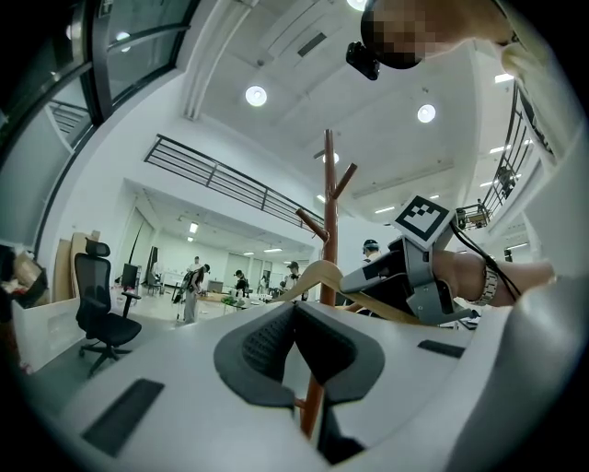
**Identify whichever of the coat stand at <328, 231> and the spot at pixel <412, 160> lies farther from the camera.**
spot at pixel <412, 160>

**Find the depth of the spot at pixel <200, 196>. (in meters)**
2.854

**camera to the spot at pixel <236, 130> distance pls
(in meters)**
3.788

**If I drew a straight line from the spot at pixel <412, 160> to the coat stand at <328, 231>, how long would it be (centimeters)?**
778.4

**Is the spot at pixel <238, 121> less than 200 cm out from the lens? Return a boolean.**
False

